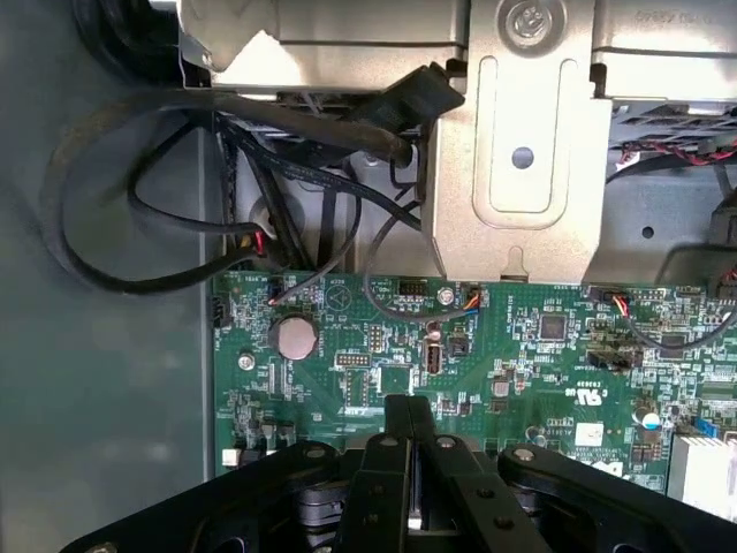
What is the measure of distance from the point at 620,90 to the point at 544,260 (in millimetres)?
52

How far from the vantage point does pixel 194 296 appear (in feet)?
0.656

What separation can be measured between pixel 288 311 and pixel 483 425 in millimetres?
110

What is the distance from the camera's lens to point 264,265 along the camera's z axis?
21.9 centimetres

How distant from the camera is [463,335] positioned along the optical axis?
8.47 inches

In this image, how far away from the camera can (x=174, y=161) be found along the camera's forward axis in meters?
0.175

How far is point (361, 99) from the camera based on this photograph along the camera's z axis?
0.444 feet

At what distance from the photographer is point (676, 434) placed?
217mm

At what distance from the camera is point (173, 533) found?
0.244 ft

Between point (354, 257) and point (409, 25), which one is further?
point (354, 257)

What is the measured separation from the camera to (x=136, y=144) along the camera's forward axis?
14.7 cm

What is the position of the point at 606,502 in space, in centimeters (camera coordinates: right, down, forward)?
(4.5, 4.2, 8.5)

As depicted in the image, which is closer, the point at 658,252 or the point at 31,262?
the point at 31,262

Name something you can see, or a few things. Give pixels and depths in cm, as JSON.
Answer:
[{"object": "round silver coin battery", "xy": [293, 338], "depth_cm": 21.2}]

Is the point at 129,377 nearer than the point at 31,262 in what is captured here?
No

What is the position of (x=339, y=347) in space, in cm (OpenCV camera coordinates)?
(-1.4, 3.1, 21.8)

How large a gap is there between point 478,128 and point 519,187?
0.020 metres

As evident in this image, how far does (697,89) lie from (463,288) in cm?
11.4
